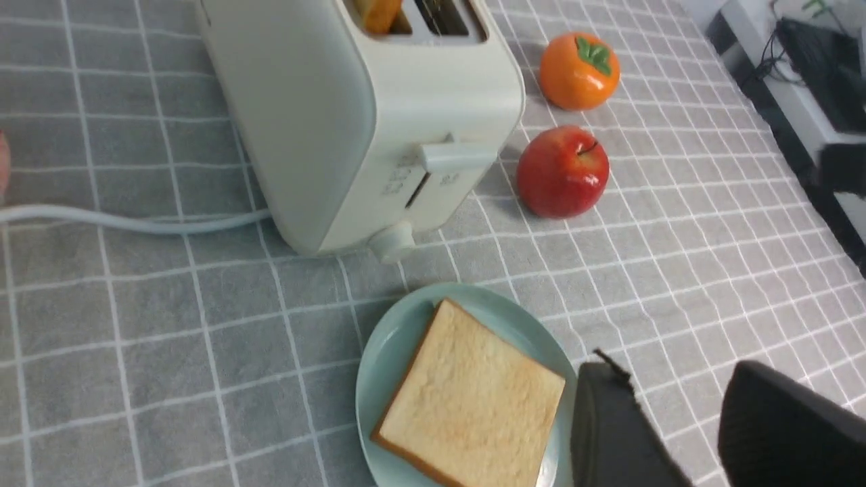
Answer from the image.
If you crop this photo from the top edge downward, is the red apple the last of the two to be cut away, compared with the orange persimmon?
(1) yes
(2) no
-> 1
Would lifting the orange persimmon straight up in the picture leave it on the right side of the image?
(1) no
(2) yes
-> 2
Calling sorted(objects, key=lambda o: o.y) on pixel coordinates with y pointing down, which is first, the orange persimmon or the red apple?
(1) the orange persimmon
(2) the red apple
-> 1
